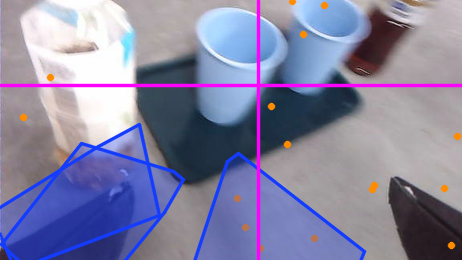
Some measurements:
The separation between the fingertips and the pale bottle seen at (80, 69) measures 17 centimeters.
